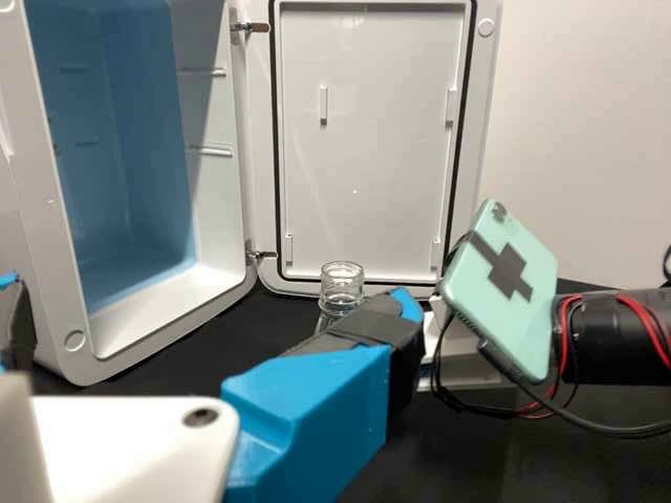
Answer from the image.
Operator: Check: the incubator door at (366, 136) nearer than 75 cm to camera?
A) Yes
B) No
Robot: A) Yes
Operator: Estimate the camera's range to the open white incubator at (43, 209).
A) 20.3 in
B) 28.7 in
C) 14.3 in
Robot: C) 14.3 in
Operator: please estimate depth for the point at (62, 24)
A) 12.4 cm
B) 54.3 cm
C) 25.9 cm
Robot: B) 54.3 cm
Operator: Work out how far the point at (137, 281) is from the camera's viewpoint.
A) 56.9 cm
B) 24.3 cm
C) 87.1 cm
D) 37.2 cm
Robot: A) 56.9 cm
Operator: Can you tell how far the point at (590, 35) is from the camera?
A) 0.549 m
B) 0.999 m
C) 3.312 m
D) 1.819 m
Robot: A) 0.549 m
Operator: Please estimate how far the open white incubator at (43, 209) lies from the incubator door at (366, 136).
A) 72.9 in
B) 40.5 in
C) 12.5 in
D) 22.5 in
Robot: C) 12.5 in
